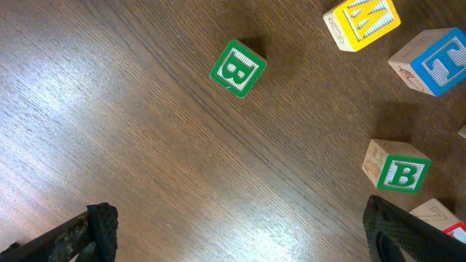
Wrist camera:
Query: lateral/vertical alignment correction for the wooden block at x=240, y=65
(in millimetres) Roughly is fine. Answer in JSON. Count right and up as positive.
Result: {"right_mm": 5, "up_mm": 41}
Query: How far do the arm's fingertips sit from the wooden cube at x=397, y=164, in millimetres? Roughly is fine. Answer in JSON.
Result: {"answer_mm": 144}
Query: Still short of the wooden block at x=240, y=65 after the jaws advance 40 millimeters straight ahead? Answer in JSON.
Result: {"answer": true}
